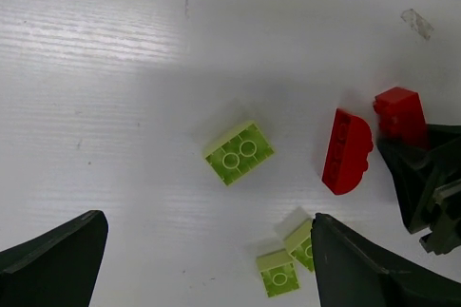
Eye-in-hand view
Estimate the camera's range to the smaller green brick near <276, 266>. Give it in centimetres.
32 centimetres
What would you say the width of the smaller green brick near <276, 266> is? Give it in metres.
0.03 metres
